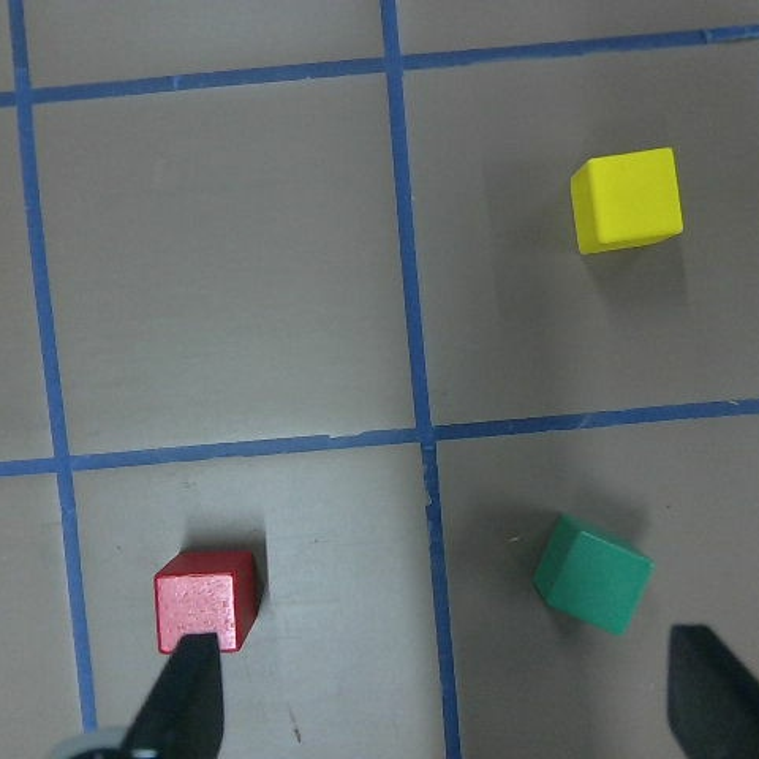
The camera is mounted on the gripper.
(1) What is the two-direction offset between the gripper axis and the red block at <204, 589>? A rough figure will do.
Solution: Left 0.12 meters / down 0.10 meters
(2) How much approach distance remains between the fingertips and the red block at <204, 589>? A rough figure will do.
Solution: 0.27 meters
